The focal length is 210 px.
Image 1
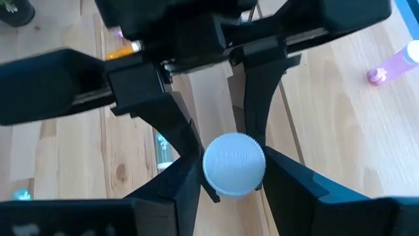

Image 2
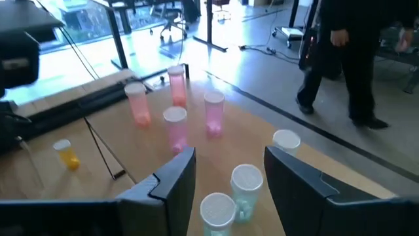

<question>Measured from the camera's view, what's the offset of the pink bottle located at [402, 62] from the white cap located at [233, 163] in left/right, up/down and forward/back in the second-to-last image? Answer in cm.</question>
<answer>right 19.5 centimeters / up 7.8 centimeters / forward 13.7 centimeters</answer>
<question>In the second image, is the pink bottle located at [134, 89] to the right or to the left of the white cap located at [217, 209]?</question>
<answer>left</answer>
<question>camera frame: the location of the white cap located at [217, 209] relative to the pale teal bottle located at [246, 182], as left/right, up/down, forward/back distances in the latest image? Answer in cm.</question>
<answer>left 2.4 centimeters / down 1.4 centimeters / back 1.7 centimeters</answer>
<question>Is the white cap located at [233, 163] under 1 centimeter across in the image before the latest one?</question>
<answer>no</answer>
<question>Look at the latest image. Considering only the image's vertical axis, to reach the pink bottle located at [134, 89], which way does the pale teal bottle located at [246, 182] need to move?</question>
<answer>up</answer>
